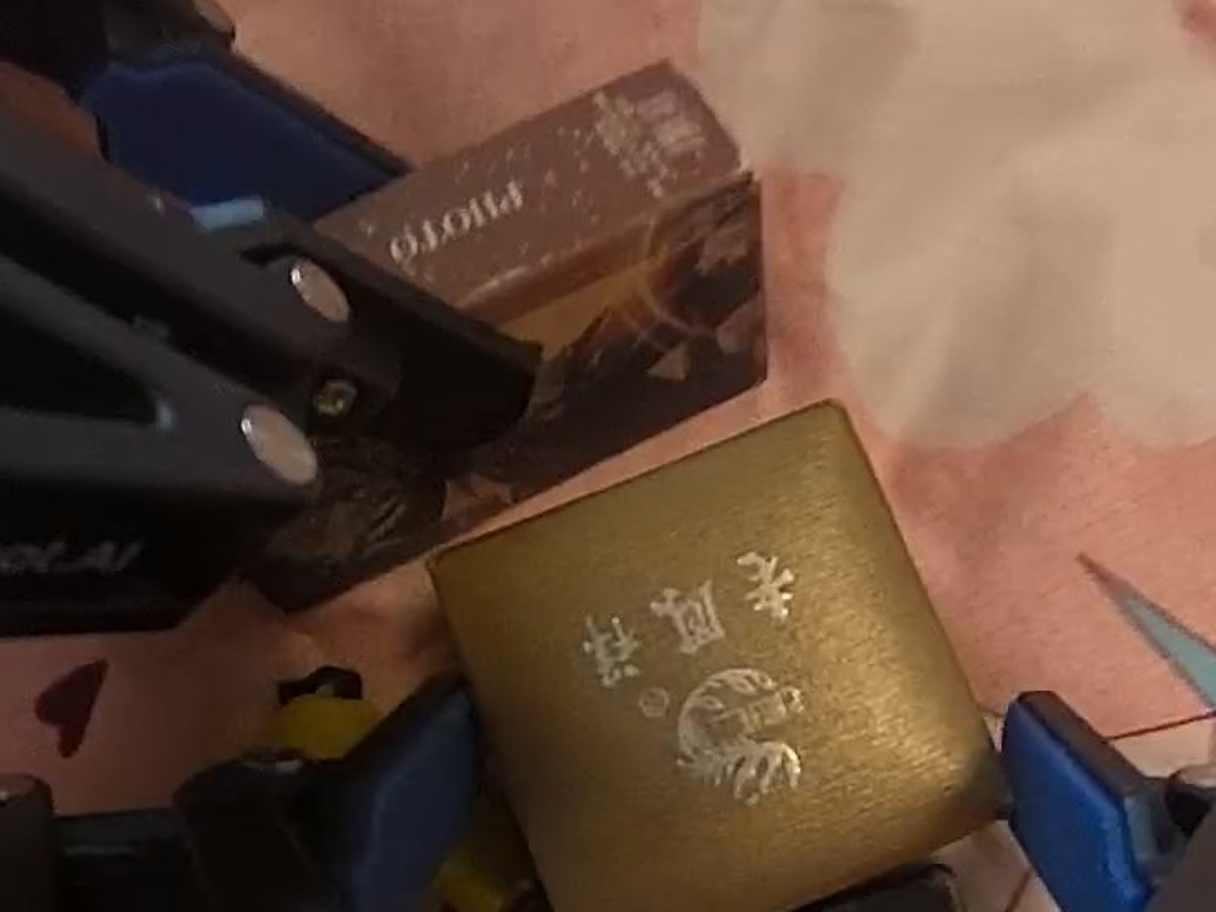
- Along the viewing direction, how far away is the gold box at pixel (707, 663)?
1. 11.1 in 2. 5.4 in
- 2
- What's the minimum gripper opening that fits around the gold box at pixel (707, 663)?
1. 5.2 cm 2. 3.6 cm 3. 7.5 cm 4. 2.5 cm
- 1
